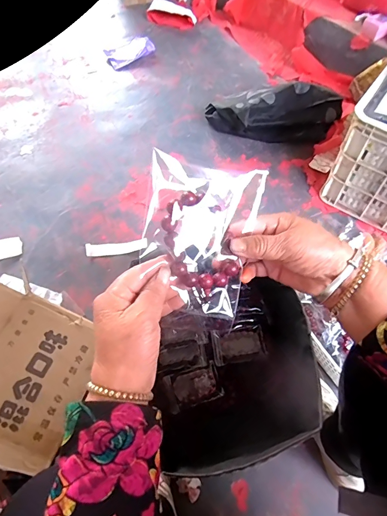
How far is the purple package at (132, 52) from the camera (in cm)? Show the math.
Opposite edges: (107, 62), (153, 43)
Actual size ≈ 21.8 cm
Apparent size = sqrt((153 - 107)^2 + (62 - 43)^2) = 50 px
Focal length ≈ 340 px
Distance from the camera = focal length * actual size / apparent size = 340 * 21.8 / 50 = 148.2 cm
